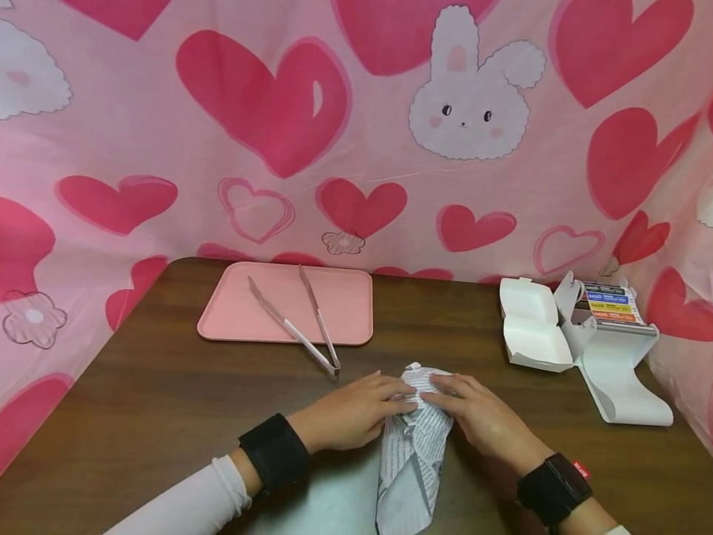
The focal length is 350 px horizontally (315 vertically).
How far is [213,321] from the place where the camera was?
2.120ft

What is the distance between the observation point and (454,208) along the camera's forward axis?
24.45 inches

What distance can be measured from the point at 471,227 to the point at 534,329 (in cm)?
27.1

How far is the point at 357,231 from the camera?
2.257 feet

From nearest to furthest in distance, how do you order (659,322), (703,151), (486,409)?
(486,409)
(703,151)
(659,322)

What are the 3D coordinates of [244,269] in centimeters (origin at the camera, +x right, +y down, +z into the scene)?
(-22.6, 0.5, 74.0)

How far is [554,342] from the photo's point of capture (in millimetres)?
667

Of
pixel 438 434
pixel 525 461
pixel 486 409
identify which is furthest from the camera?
pixel 438 434

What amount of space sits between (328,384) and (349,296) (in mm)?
198

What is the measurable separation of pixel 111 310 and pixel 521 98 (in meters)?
0.744

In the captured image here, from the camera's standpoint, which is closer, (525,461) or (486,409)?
(525,461)

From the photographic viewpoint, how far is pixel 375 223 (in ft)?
2.192

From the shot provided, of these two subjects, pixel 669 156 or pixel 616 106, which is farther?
pixel 669 156

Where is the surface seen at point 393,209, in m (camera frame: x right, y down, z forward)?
(0.068, -0.118, 0.632)

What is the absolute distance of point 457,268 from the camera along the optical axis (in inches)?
30.21

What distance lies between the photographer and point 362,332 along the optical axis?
0.647 m

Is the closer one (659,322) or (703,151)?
(703,151)

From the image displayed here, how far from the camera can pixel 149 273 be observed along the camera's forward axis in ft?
2.339

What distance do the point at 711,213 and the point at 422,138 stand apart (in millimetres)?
490

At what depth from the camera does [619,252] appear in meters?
0.741

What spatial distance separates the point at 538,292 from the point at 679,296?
0.262m

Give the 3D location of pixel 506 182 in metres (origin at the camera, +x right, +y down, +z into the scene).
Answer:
(0.255, -0.162, 0.568)

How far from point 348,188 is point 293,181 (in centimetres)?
9.3
